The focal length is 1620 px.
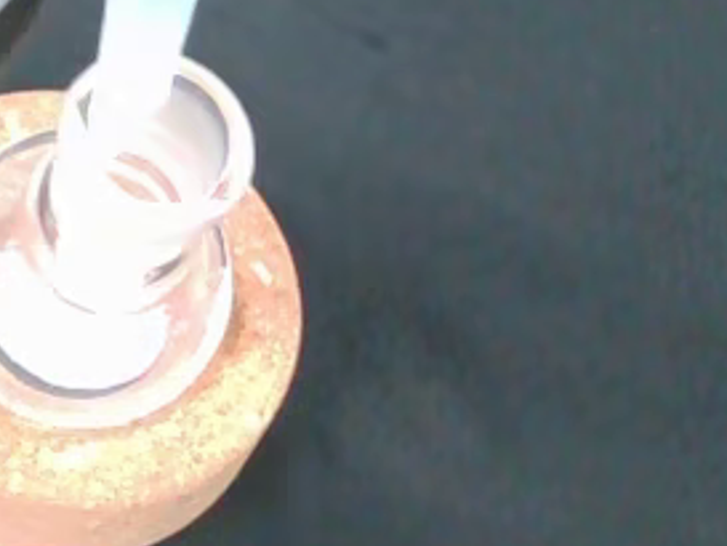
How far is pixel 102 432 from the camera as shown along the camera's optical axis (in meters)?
0.270

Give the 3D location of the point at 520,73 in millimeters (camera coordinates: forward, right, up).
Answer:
(364, 34, 44)

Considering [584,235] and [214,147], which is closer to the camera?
[214,147]

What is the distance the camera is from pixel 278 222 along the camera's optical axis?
0.329 m

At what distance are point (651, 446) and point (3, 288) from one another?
139 millimetres

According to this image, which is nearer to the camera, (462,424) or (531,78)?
(462,424)

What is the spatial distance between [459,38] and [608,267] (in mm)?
61

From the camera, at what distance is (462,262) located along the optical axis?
33.8 cm

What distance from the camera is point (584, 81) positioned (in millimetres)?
369

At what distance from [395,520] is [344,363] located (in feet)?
0.109

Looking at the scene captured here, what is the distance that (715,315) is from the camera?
13.82 inches

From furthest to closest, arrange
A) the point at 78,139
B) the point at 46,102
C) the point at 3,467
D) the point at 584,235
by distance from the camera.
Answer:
the point at 584,235 → the point at 46,102 → the point at 3,467 → the point at 78,139

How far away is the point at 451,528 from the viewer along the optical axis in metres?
0.311

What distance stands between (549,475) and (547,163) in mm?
72

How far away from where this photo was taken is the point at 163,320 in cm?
27.3

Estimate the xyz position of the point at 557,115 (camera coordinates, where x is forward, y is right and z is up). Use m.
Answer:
(0.362, 0.042, 0.034)

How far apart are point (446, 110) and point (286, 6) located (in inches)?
1.60

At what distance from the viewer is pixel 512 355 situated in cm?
33.2

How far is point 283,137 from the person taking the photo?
339 millimetres

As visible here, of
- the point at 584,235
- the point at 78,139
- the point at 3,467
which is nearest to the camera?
the point at 78,139

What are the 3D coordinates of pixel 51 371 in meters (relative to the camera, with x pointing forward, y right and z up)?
(0.268, -0.052, -0.016)

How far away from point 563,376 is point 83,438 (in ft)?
0.358

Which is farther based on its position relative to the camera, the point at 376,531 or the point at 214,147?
the point at 376,531
